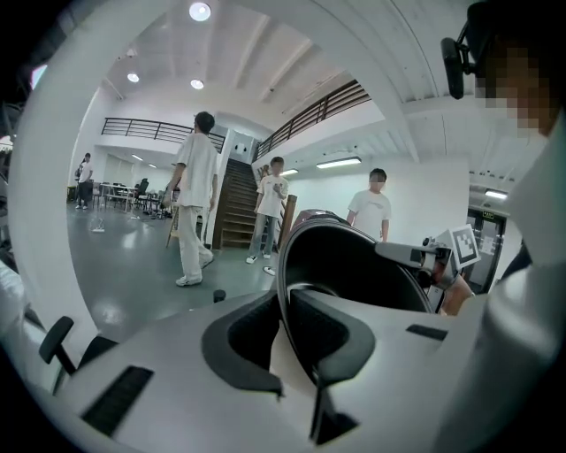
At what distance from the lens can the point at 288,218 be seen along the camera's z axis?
2.81m

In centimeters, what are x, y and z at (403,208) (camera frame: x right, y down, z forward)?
(217.4, -31.3, 193.3)

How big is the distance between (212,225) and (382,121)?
2952mm

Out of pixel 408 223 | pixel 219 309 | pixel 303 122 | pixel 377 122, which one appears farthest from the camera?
pixel 303 122

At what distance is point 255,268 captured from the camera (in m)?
1.97

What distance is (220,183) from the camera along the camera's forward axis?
2.05m

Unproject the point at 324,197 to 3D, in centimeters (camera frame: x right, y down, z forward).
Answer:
(110.4, -76.7, 354.4)

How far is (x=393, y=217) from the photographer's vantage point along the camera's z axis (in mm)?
2076

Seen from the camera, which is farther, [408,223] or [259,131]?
[259,131]

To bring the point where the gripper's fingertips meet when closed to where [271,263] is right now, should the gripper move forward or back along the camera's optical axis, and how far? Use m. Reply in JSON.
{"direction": "forward", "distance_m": 2.154}

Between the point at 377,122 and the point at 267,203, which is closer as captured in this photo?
the point at 377,122

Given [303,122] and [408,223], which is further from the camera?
[303,122]

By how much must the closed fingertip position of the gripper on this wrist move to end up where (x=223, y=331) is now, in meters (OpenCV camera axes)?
(-0.036, -0.004, -0.060)

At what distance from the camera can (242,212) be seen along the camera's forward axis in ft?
10.69

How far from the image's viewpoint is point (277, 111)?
4.83m

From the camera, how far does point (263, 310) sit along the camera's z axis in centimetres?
8.2

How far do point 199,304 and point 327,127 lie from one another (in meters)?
3.13

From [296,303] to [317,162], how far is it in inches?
157.81

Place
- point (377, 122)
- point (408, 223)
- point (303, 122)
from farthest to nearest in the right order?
1. point (303, 122)
2. point (408, 223)
3. point (377, 122)

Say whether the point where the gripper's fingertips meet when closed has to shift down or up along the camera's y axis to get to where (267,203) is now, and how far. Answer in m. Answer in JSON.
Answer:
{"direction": "up", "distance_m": 0.442}

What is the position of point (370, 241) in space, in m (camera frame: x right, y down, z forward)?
(0.127, 0.024, 0.174)

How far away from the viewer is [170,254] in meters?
1.59

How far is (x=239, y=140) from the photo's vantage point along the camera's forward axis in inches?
196.93

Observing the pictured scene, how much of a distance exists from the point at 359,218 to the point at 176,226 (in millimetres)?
2835

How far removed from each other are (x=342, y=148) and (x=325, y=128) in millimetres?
723

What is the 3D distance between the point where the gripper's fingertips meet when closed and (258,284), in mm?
1697
